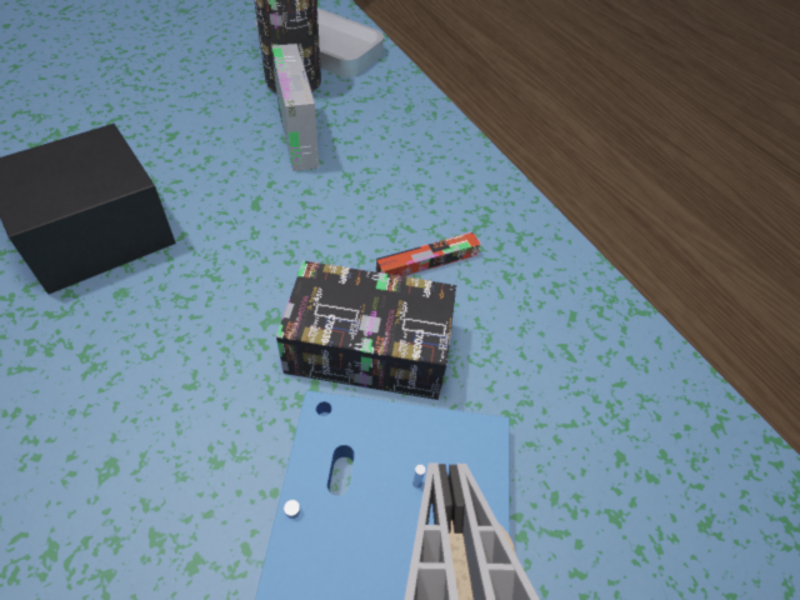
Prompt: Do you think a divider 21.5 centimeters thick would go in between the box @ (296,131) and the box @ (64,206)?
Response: No.

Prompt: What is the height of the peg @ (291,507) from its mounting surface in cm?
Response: 0.8 centimeters.

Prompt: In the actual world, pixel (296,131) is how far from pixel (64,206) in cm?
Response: 21.4 centimeters.

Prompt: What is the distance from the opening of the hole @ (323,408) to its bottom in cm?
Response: 1.8 centimeters.

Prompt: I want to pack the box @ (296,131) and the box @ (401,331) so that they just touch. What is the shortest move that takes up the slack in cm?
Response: 16.9 centimeters.

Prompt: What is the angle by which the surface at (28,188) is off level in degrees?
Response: 0°.

